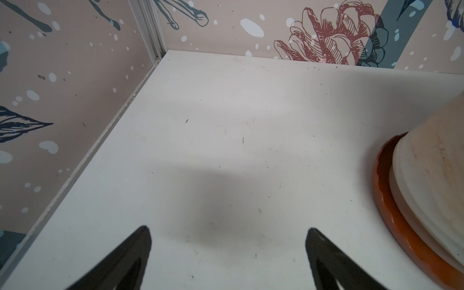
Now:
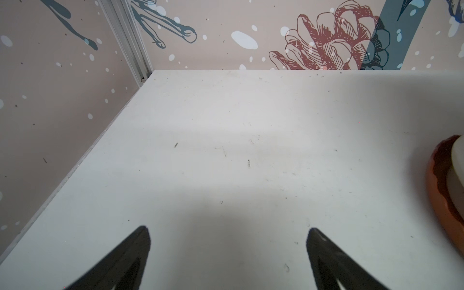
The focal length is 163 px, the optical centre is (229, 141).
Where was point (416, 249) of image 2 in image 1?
[351, 207]
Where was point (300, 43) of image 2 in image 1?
[303, 35]
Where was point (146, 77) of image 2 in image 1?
[160, 55]
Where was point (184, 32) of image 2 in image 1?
[197, 16]
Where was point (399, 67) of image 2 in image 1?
[393, 65]
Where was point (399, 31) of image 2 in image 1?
[397, 31]
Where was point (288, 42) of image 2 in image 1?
[292, 33]
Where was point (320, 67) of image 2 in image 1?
[320, 59]
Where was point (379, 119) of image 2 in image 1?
[356, 113]
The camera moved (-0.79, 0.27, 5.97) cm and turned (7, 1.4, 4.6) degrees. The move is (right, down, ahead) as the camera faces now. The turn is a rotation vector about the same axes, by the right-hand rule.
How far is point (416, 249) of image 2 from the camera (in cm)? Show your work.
Match in image 1: (351, 207)
Lens distortion: small, but non-square pixels can throw off triangulation
Estimated depth ~ 15.0 cm
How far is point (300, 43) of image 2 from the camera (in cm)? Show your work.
Match in image 1: (303, 35)
Lens distortion: small, but non-square pixels can throw off triangulation
Estimated depth ~ 37.9 cm
